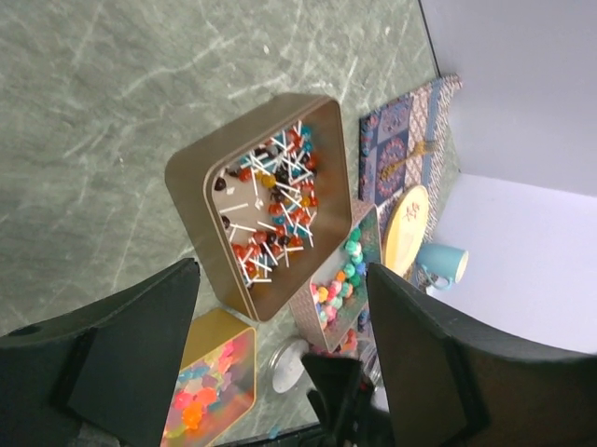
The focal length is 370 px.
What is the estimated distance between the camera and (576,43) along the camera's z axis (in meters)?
0.557

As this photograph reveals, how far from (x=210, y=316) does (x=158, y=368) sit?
0.928 ft

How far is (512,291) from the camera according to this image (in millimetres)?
899

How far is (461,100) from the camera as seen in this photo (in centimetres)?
79.4

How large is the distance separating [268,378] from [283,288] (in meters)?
0.181

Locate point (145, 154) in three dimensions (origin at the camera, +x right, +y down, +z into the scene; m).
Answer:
(-0.120, -0.057, 0.288)

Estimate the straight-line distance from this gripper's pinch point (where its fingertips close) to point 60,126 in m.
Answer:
0.191

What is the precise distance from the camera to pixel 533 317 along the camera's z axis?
862 millimetres

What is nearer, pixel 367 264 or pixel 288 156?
pixel 288 156

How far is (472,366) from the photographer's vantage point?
0.201 ft

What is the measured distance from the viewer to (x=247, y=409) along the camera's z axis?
0.411m

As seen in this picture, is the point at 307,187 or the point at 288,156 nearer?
the point at 288,156

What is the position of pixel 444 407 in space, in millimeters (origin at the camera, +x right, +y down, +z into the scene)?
(29, 36, 72)

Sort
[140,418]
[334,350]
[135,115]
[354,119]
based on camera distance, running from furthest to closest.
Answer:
[334,350], [354,119], [135,115], [140,418]

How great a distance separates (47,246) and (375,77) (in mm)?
462

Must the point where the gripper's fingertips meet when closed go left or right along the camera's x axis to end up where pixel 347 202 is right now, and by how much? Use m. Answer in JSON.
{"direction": "right", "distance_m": 0.068}

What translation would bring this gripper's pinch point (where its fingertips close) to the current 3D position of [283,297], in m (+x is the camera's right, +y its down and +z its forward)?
(-0.010, 0.062, 0.256)

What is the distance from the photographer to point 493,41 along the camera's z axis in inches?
24.50

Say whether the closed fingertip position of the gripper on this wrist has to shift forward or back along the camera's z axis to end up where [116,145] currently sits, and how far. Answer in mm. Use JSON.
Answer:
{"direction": "forward", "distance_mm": 118}

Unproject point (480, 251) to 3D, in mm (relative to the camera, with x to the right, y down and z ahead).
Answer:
(487, 69, 962)

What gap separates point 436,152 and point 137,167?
69.5 centimetres

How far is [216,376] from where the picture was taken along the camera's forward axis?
0.408 meters

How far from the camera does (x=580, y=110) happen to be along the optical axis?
67.4cm

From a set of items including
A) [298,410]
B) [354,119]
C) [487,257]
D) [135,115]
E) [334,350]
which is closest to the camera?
[135,115]

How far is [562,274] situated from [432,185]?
37.5cm

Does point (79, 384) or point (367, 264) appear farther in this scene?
point (367, 264)

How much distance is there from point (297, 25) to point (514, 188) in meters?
0.835
